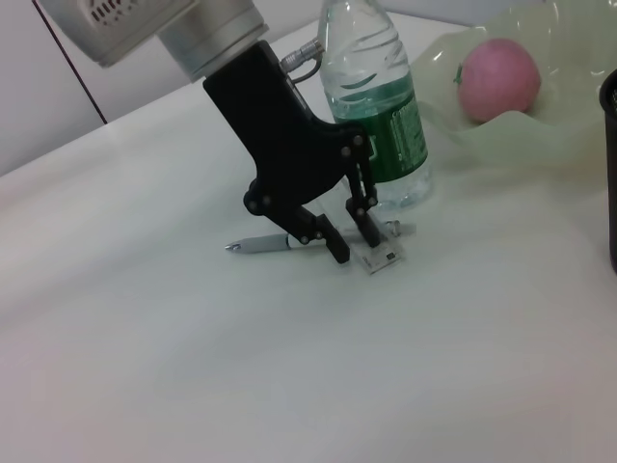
Along the viewing direction, how far away is the spot at pixel (x=152, y=20)?
A: 27.1 centimeters B: 62.2 centimeters C: 41.0 centimeters
Answer:
A
Where along the depth axis is the spot at pixel (x=404, y=354), counting from the camera?
A: 33.2 centimeters B: 64.6 centimeters
Answer:
A
closest to cam between the spot at pixel (x=189, y=37) and the spot at pixel (x=367, y=16)?
A: the spot at pixel (x=367, y=16) B: the spot at pixel (x=189, y=37)
Answer:
B
In this image, is the spot at pixel (x=93, y=131) over 49 centimeters away from the camera?
A: No B: Yes
Answer:
B
Camera-to-spot at pixel (x=489, y=361) range?
A: 31.1 centimeters B: 17.0 centimeters
Answer:
A
The spot at pixel (x=93, y=131) to the spot at pixel (x=152, y=20), how far?
A: 26.5 centimeters B: 57.8 centimeters
Answer:
B
Work out how far the spot at pixel (x=404, y=354) is from the spot at pixel (x=367, y=16).
A: 40.0 centimeters B: 11.0 centimeters C: 21.0 centimeters
Answer:
C
Estimate depth: the spot at pixel (x=508, y=254).
A: 17.6 centimeters B: 12.1 centimeters C: 25.5 centimeters D: 37.1 centimeters
Answer:
D
